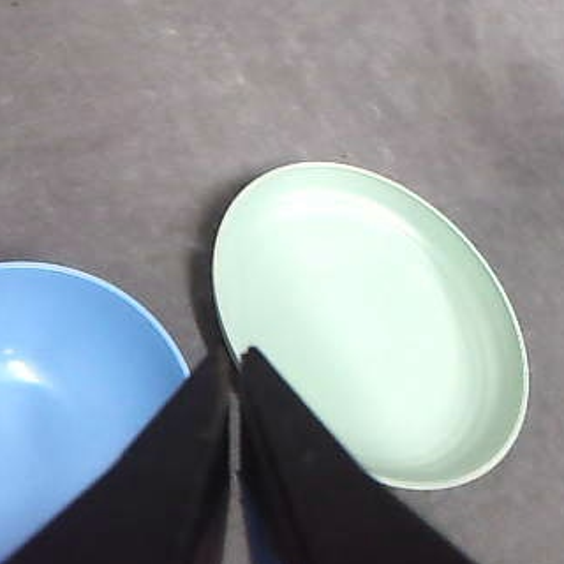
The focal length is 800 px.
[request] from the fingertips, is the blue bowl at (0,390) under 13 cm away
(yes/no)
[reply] No.
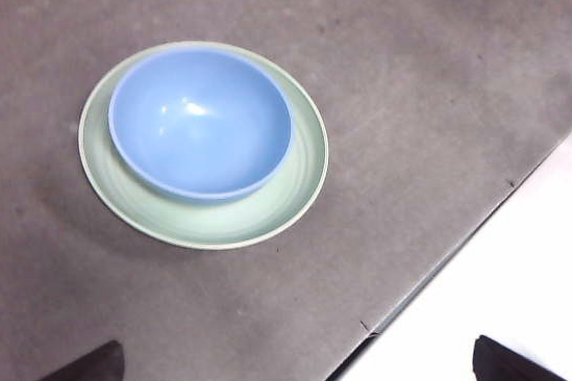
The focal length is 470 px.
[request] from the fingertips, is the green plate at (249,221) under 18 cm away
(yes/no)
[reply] No.
